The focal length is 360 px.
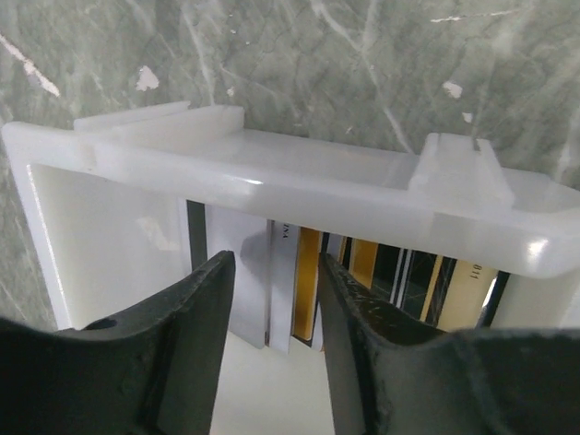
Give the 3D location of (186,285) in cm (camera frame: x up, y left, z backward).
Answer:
(-2.0, 3.0, -10.6)

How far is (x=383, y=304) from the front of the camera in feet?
0.31

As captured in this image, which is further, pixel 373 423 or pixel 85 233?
pixel 85 233

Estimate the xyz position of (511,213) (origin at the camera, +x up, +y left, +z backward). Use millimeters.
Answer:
(1, -38, -62)

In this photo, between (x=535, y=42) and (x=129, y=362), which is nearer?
(x=129, y=362)

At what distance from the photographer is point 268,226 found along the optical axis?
0.470 ft

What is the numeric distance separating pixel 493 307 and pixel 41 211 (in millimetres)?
165

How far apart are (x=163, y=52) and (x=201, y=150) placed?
0.07 m

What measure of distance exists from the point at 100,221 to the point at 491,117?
5.66 inches

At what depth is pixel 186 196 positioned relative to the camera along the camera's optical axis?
8.6 centimetres

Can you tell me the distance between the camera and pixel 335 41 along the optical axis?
13.4cm

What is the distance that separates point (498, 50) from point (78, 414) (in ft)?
0.47

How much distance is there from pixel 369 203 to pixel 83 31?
0.601ft

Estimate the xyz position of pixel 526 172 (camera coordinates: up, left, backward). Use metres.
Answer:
(0.015, -0.081, -0.123)

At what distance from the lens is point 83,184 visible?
0.398 feet

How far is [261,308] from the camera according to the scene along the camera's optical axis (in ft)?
0.54

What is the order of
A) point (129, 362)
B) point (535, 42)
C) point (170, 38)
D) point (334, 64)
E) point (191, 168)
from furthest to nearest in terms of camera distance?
point (170, 38) → point (334, 64) → point (535, 42) → point (191, 168) → point (129, 362)

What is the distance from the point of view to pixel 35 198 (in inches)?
4.33

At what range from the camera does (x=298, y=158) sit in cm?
12.5

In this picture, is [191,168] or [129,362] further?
[191,168]

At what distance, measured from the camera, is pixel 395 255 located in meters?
0.14

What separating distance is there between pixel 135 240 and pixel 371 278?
3.93 inches

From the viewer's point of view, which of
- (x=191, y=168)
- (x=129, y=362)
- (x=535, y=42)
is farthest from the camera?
(x=535, y=42)
